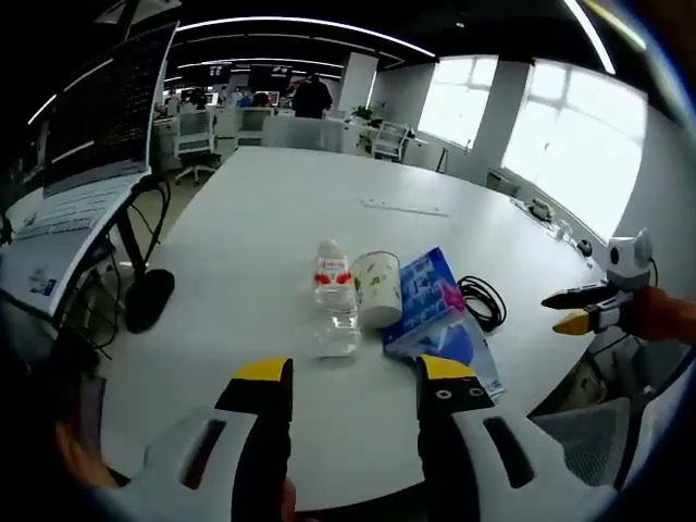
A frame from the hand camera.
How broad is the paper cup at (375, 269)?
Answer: Roughly 0.050 metres.
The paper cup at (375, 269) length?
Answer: Roughly 0.095 metres.
